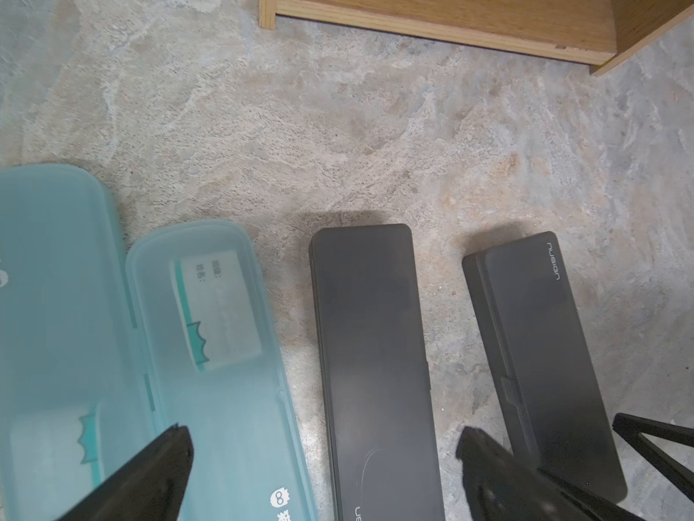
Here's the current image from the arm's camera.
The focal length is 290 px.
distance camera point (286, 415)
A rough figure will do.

about 17cm

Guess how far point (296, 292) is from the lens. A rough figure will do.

about 20cm

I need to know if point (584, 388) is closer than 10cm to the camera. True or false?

false

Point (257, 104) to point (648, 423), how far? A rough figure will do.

about 37cm

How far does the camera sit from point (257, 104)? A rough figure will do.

about 20cm

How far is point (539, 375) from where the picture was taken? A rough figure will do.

about 21cm

